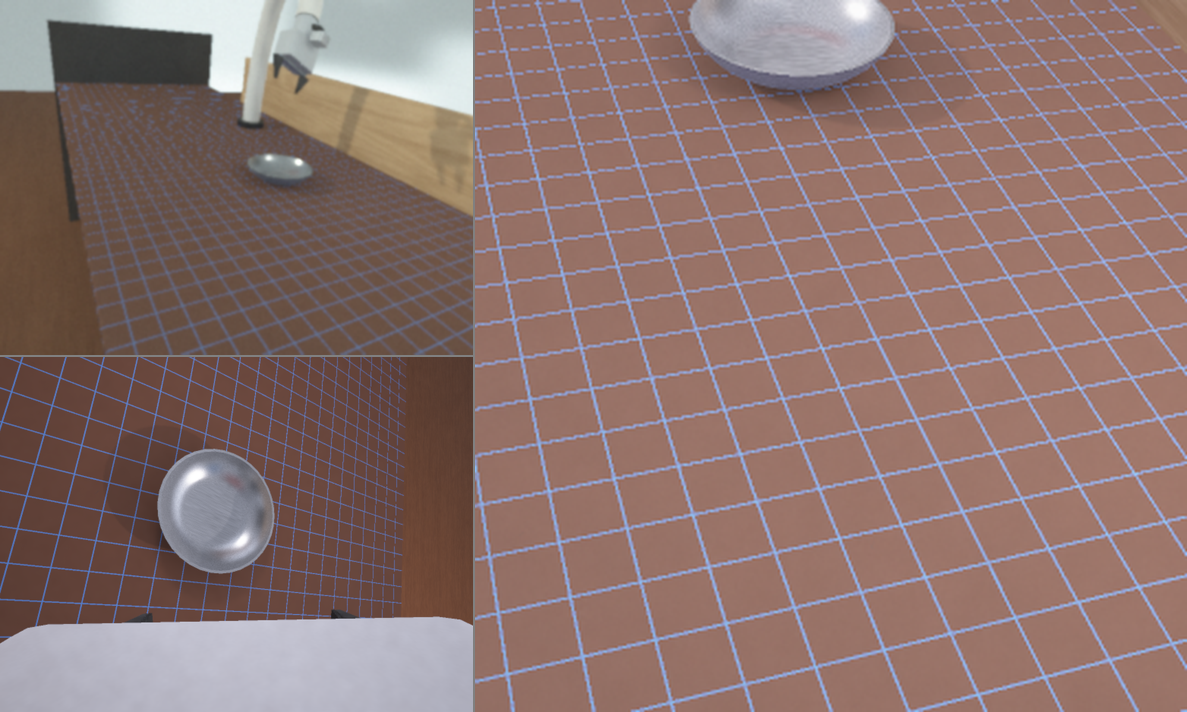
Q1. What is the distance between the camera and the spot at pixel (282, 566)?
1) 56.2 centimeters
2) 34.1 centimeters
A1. 2)

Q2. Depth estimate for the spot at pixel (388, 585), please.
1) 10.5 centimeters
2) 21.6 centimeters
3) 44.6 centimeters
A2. 3)

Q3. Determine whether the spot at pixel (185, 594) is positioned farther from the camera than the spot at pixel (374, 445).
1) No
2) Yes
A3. 1)

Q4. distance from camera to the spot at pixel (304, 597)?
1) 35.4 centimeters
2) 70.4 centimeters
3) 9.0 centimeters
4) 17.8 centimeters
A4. 1)

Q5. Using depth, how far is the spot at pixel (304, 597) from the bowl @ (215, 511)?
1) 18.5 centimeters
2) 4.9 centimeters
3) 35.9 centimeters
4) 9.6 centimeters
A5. 1)

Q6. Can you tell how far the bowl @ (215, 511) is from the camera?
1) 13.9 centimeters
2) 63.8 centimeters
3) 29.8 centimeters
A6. 3)

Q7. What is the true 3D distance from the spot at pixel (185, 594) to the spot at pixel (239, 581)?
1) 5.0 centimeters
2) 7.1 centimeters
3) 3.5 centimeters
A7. 2)

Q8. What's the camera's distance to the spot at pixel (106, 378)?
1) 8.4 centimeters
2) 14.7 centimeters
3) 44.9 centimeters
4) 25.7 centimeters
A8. 4)

